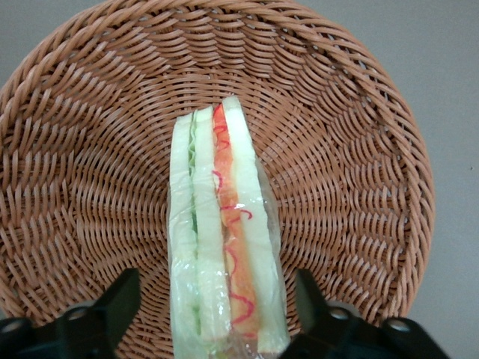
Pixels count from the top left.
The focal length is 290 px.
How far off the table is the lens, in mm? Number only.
234
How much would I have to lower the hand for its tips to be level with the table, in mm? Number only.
81
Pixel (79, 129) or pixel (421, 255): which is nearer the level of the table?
pixel (79, 129)
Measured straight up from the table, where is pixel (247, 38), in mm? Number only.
39
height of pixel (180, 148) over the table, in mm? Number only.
70
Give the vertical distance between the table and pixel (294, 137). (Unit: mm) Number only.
18
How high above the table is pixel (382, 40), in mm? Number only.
0
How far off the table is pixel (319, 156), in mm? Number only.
18
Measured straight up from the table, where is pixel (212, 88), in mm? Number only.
15
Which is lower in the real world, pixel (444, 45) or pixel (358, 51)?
pixel (444, 45)
